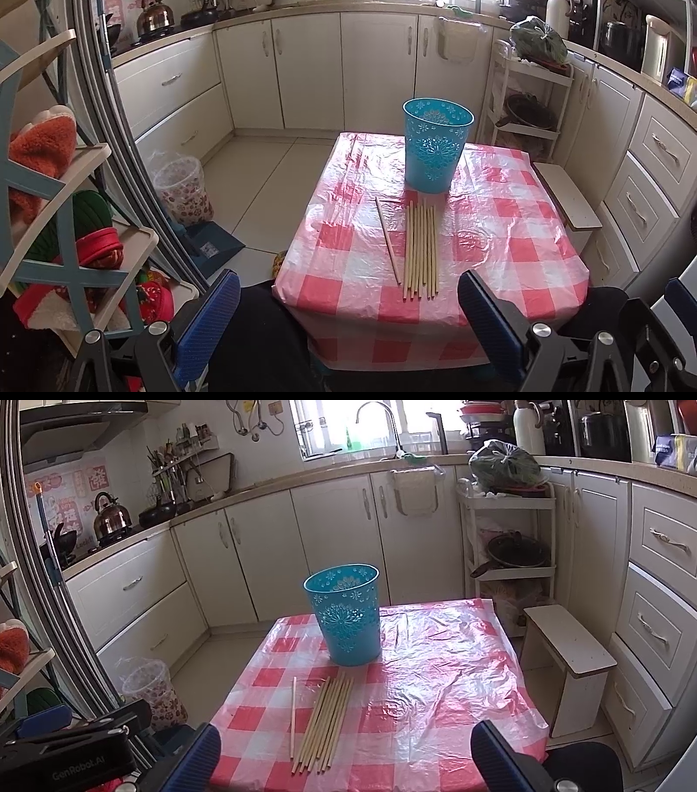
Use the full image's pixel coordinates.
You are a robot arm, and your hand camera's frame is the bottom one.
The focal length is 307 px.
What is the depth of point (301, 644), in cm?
66.8
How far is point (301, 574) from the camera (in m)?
1.48
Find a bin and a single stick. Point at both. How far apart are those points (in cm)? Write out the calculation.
Bin: at (345, 622), depth ≈ 51.1 cm
Single stick: at (293, 715), depth ≈ 47.4 cm
Offset across the image ≈ 17.4 cm
Depth offset = 51.1 - 47.4 = 3.7 cm
Total distance = √(offset across the image² + depth offset²) = √(17.4² + 3.7²) = 17.8 cm
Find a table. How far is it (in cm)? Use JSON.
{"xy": [445, 686], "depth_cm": 46.8}
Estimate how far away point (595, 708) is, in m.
0.69
